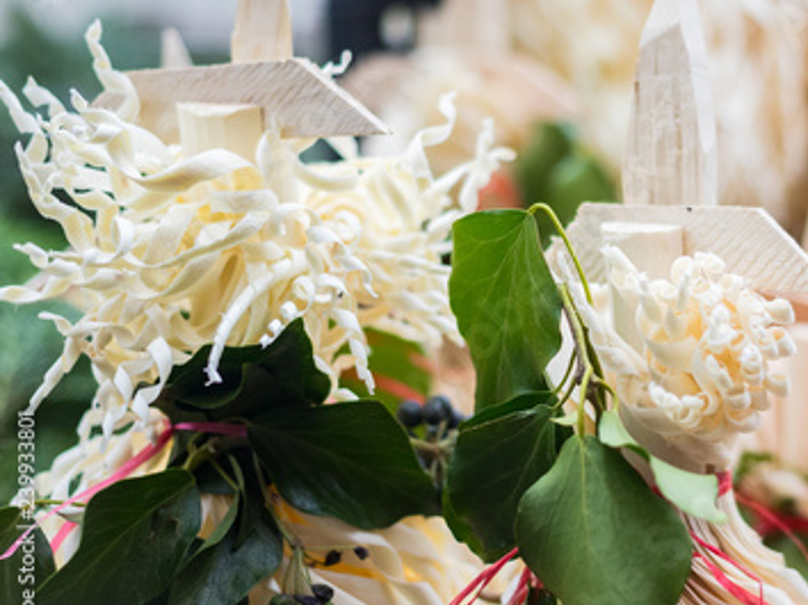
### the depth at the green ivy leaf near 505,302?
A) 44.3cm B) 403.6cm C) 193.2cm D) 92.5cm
A

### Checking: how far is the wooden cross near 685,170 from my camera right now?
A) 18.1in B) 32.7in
A

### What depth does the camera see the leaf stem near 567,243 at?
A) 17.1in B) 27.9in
A

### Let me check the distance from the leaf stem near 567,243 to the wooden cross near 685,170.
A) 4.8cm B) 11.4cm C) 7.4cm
A

